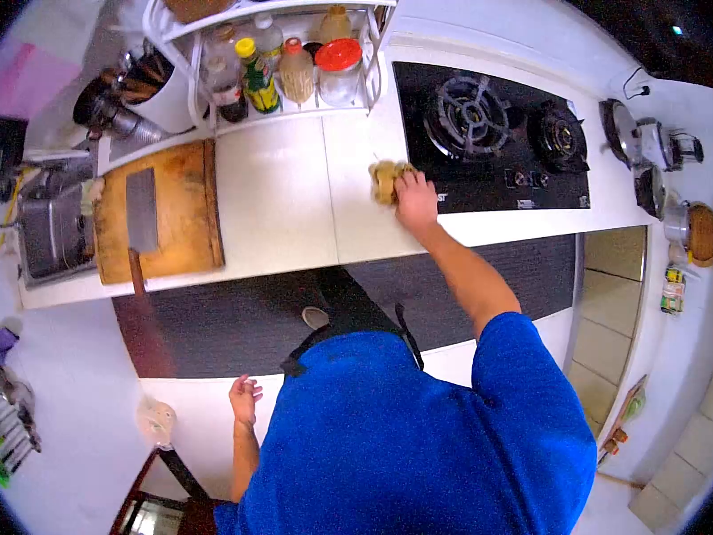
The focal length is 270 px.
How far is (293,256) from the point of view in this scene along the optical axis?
0.623 meters

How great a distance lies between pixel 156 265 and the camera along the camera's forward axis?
54.8 centimetres

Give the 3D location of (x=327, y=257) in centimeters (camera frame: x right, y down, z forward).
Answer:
(-6.8, -2.2, 63.8)

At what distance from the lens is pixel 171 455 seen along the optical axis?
4.419ft

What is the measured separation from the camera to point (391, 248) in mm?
657

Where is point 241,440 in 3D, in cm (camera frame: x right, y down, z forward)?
(-24.6, 37.0, 46.2)

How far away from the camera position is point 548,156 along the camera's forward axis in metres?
0.658

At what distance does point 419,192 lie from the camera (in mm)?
564

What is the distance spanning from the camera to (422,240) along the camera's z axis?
1.752 feet

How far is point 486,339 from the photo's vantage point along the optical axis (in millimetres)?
303

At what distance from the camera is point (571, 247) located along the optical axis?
166.2 centimetres

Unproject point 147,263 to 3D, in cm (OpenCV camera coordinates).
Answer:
(-52.7, -1.0, 54.2)
